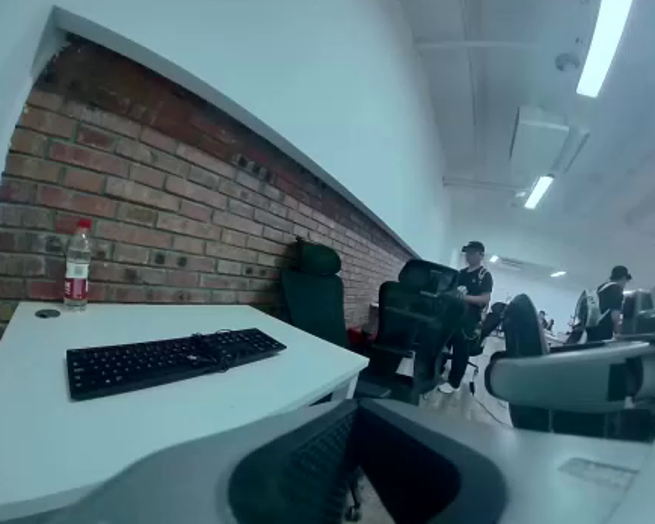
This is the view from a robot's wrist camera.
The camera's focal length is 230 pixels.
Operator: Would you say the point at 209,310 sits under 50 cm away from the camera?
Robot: no
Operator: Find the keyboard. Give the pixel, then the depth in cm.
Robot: 171,360, 35 cm
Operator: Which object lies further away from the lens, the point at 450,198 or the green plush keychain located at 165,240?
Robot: no green plush keychain in view
